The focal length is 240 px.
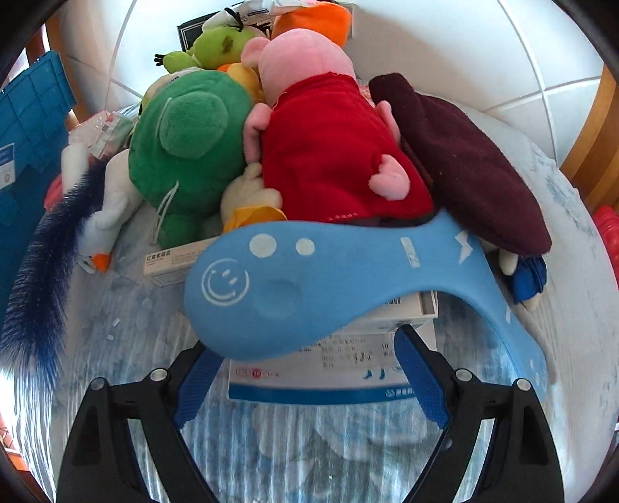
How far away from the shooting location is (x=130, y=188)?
179 mm

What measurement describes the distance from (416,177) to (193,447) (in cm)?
22.0

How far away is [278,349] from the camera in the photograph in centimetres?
8.1

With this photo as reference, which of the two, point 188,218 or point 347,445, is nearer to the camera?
point 347,445

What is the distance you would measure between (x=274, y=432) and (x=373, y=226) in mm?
133

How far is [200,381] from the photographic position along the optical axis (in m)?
0.08

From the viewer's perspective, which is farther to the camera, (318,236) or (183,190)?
(183,190)

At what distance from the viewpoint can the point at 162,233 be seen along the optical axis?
0.15m

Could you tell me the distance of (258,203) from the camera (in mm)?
125

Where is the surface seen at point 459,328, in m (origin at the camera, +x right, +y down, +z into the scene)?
(0.109, 0.048, 0.143)

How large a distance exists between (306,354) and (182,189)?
0.13 meters

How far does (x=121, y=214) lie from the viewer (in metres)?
0.17

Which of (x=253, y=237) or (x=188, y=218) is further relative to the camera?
(x=188, y=218)

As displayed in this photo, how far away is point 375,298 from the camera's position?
3.65 inches

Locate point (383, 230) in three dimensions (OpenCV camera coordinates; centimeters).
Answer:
(3.4, -1.4, 10.5)

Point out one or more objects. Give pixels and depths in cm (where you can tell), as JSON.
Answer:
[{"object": "crate", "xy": [27, 136]}, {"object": "maroon cloth", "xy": [464, 166], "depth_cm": 13.0}, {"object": "smiley", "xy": [225, 282], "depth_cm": 8.4}]

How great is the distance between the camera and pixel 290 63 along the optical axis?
0.13 metres
